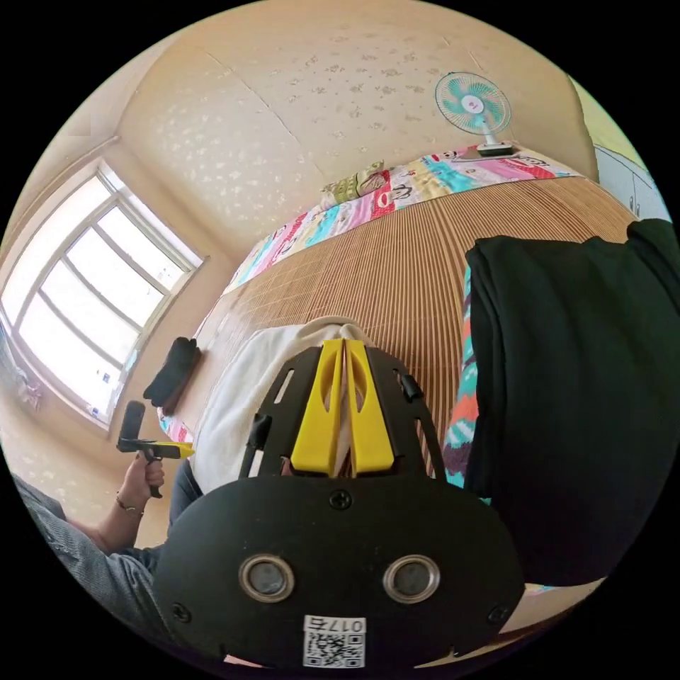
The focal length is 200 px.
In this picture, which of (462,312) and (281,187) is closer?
(462,312)

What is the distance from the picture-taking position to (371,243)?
1.894ft

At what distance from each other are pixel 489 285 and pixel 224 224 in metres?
2.27

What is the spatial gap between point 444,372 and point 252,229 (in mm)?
2050

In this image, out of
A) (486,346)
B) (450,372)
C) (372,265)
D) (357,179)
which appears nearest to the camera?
(486,346)

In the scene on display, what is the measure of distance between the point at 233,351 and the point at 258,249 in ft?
4.16

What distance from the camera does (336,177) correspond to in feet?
3.68

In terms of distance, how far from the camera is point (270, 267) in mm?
1018

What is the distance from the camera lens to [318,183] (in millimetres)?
1183

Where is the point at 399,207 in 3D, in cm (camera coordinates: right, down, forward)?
(23.8, -53.2, 63.5)

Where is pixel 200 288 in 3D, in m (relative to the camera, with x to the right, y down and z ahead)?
(-1.353, -0.562, 1.641)

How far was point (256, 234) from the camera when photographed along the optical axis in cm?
168.5

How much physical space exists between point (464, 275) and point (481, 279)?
0.17 m

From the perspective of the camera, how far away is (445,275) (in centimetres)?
35.4

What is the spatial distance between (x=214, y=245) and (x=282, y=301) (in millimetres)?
1853

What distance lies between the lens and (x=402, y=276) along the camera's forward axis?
0.42 metres

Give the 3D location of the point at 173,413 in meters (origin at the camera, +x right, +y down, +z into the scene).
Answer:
(-0.841, 0.343, 0.772)

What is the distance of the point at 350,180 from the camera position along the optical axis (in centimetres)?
101.3

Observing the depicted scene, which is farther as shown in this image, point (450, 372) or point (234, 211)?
point (234, 211)

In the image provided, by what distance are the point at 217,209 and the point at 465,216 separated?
6.817 feet

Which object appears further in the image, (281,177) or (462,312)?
(281,177)

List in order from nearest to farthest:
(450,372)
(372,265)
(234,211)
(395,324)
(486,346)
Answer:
(486,346), (450,372), (395,324), (372,265), (234,211)

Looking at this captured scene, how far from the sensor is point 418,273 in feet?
1.30
